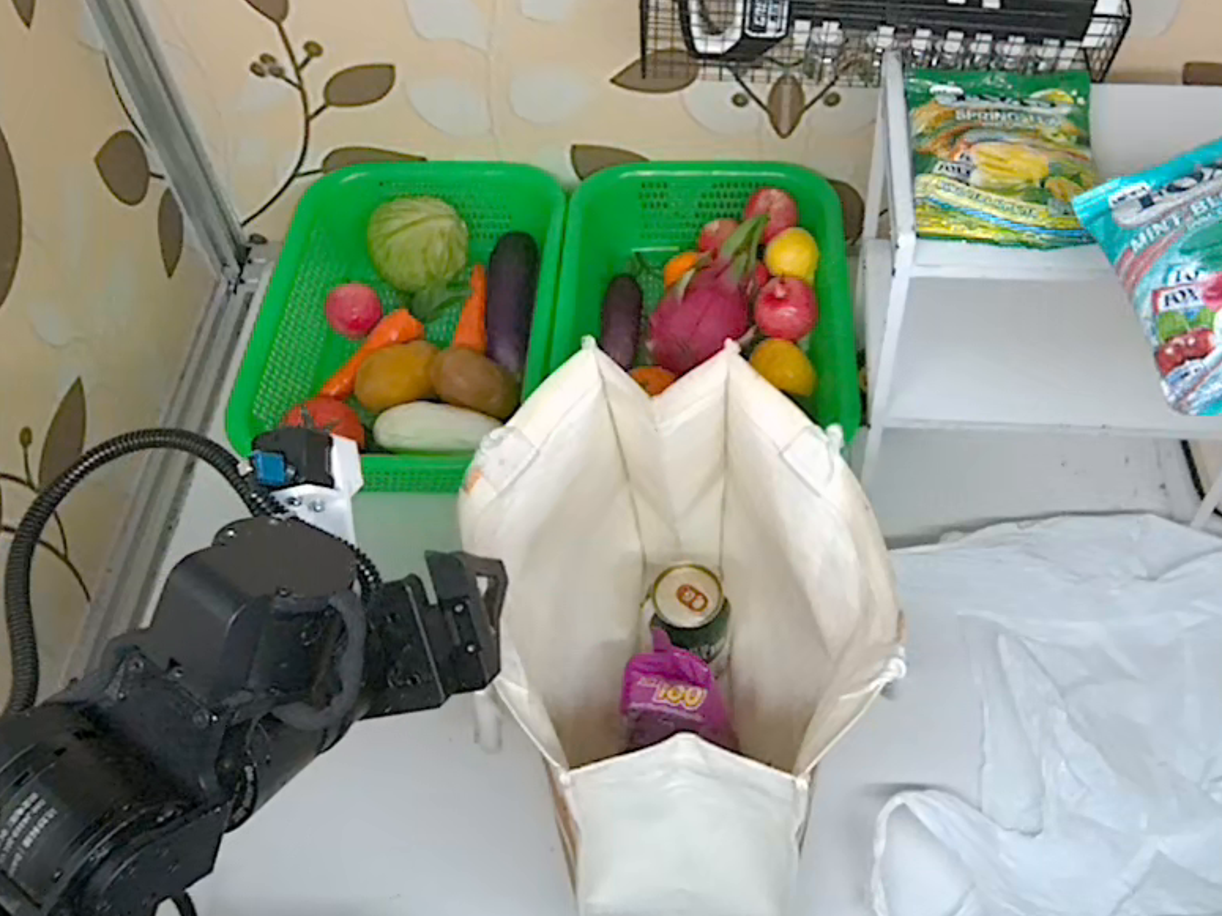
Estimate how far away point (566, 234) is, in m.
1.112
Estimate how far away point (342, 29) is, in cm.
106.6
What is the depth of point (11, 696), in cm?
46.8
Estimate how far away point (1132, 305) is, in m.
0.630
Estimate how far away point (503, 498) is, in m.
0.758
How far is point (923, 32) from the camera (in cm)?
87.6
